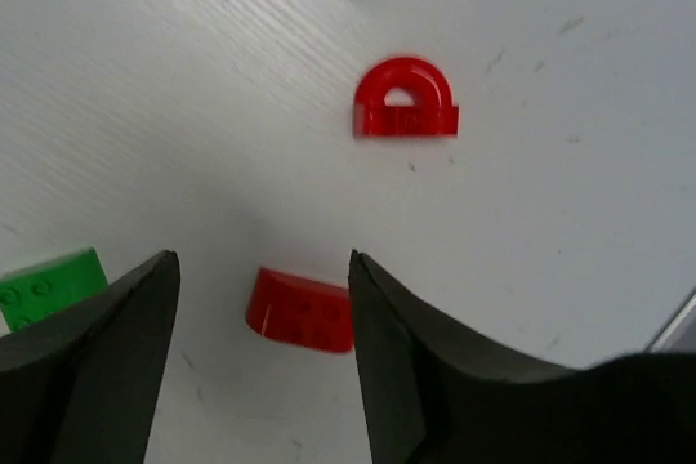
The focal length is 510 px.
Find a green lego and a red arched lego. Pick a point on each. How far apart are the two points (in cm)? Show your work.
Green lego: at (30, 294), depth: about 24.7 cm
Red arched lego: at (433, 115), depth: about 24.7 cm
Offset across the image: about 21.7 cm
Depth offset = 24.7 - 24.7 = 0.0 cm
Distance = sqrt(offset across the image^2 + depth offset^2) = sqrt(21.7^2 + 0.0^2) = 21.7 cm
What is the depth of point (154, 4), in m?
0.241
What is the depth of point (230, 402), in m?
0.289
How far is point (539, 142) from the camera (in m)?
0.272
